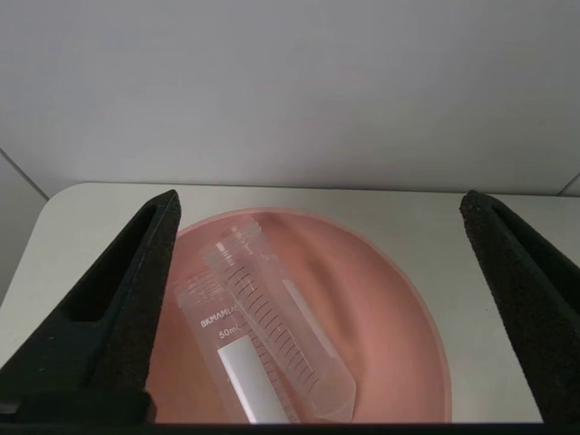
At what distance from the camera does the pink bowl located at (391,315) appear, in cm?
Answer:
18.8 cm
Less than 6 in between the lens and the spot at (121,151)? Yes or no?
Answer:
No
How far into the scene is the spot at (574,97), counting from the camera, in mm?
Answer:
214 mm
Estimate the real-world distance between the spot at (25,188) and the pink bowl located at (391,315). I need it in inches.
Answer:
11.2 in
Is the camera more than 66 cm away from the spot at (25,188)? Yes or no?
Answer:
No
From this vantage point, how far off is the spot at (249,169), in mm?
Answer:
275 mm
